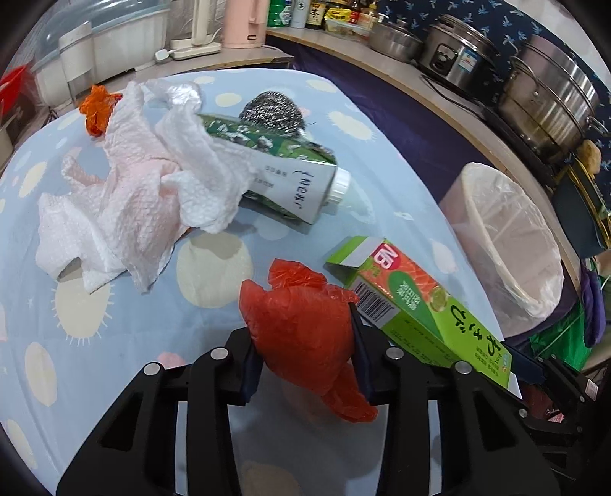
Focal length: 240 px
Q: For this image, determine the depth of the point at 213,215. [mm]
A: 121 mm
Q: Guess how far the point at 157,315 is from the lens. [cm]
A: 11.7 cm
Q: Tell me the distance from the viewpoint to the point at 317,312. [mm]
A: 84 mm
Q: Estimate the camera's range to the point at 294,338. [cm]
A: 7.6 cm
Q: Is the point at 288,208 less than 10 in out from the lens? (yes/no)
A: yes
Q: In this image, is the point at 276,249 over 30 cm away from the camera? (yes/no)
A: no
